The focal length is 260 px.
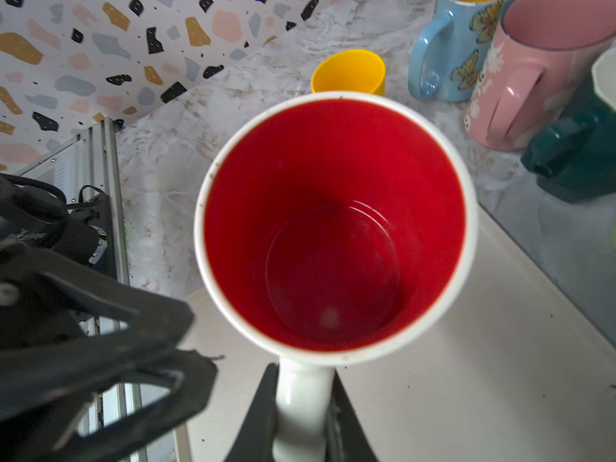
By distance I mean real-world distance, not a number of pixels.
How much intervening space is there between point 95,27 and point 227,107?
263mm

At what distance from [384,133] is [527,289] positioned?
25.4 cm

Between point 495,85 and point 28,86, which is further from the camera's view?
point 28,86

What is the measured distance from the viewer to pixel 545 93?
0.790 ft

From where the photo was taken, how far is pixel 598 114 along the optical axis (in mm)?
199

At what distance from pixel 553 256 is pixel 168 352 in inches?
13.22

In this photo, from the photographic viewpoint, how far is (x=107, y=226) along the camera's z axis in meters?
0.40

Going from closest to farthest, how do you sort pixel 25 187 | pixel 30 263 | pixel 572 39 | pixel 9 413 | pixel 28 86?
pixel 9 413 < pixel 30 263 < pixel 572 39 < pixel 25 187 < pixel 28 86

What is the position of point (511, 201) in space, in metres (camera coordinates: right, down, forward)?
(0.222, -0.030, 0.291)

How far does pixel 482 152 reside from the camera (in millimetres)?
322

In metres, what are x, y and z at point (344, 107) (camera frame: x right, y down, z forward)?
(0.013, -0.041, 0.091)

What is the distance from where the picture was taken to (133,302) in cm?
8.7

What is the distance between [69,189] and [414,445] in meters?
0.64

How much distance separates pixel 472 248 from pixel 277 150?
0.238 feet

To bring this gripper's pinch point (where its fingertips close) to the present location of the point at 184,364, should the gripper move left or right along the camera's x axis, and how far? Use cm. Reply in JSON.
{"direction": "left", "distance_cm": 4.1}

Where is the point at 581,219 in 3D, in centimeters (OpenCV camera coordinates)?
(27.4, -1.1, 26.9)

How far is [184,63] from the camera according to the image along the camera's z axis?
21.37 inches

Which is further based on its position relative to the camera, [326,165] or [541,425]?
[541,425]

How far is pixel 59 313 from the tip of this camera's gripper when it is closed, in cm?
9.9

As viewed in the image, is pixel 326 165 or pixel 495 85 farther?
pixel 495 85

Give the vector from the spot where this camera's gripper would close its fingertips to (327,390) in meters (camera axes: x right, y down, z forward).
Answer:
(0.009, -0.010, -0.025)

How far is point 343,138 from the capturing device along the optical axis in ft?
0.33

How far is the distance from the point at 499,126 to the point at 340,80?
6.94 inches

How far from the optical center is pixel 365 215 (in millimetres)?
129

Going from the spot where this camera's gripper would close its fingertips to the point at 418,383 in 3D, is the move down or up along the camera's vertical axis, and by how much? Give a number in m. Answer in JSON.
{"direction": "down", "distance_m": 0.080}

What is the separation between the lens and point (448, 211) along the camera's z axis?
0.264 feet

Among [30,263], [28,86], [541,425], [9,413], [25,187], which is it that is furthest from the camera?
[28,86]
